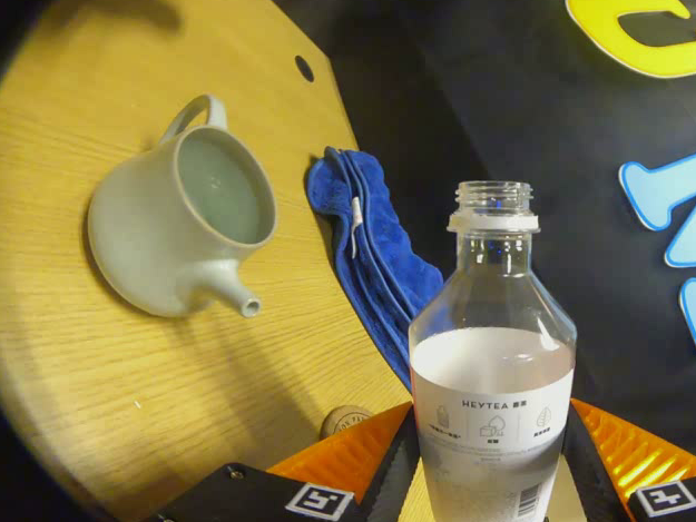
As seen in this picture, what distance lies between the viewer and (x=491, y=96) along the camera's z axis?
0.43 metres

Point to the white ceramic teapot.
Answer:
[179,220]

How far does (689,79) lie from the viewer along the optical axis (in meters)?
0.29

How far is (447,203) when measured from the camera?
1.506 ft

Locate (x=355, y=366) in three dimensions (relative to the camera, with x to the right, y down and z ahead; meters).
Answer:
(0.002, 0.099, 0.289)

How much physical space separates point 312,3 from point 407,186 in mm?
444

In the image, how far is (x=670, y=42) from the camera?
0.977 feet

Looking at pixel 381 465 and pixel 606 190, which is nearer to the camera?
pixel 381 465

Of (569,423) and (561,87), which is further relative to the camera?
(561,87)

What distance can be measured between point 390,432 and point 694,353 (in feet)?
1.58

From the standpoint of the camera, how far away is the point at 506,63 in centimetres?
41.5

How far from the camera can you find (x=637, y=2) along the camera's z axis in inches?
12.27

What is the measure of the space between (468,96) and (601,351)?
44.9 cm

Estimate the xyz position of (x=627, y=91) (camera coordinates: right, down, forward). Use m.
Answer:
(0.373, -0.290, 0.341)

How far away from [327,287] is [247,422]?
0.17 metres

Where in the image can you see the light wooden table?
[109,399]

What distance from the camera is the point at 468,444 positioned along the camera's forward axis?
0.09 meters

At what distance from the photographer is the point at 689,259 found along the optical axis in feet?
0.99

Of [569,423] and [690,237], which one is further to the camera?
[690,237]

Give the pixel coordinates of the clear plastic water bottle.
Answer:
(491, 363)
